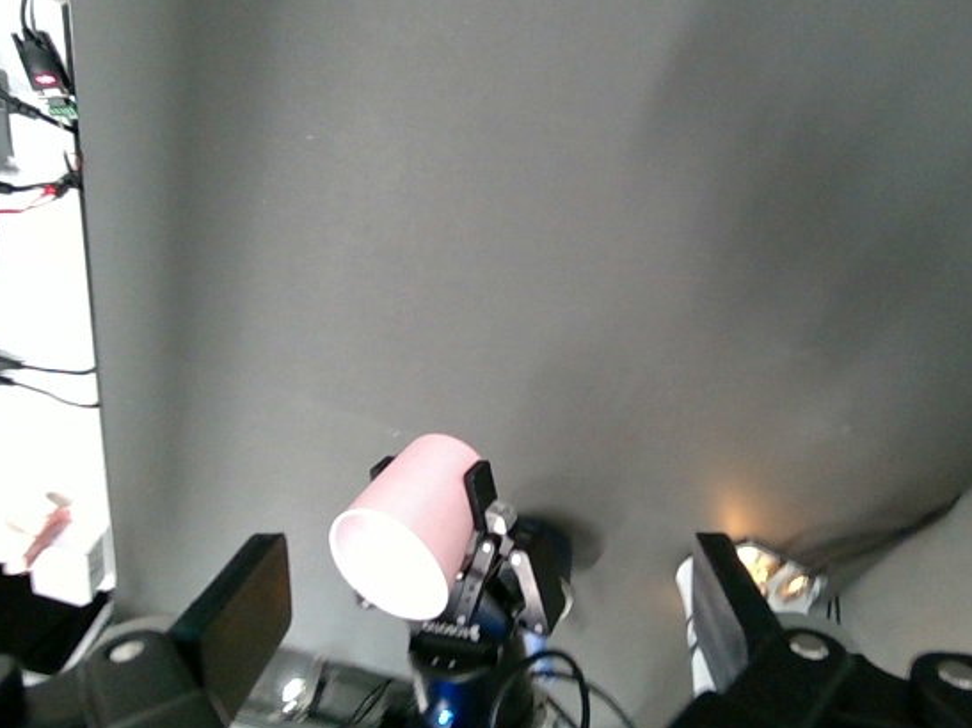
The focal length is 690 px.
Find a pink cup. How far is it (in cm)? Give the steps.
Position in the image: (374, 535)
Opposite edges: (373, 605), (438, 436)
Size in the image = √((438 − 373)² + (605 − 436)²) = 181 px
True size ≈ 10.8 cm
Depth = focal length × true size / size in the image = 690 × 10.8 / 181 = 41.2 cm
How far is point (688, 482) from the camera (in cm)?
97.4
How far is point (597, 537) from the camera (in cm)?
107.0
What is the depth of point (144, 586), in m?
1.320
